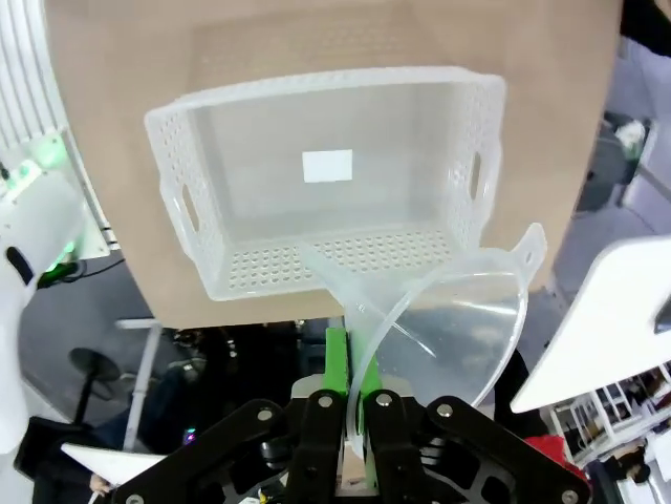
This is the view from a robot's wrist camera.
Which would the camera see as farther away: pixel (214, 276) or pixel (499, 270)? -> Pixel (214, 276).
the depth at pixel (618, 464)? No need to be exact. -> Roughly 271 cm.
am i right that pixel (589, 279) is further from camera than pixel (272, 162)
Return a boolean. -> True
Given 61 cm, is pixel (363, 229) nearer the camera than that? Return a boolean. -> True
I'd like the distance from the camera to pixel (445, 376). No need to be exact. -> Roughly 17 cm.
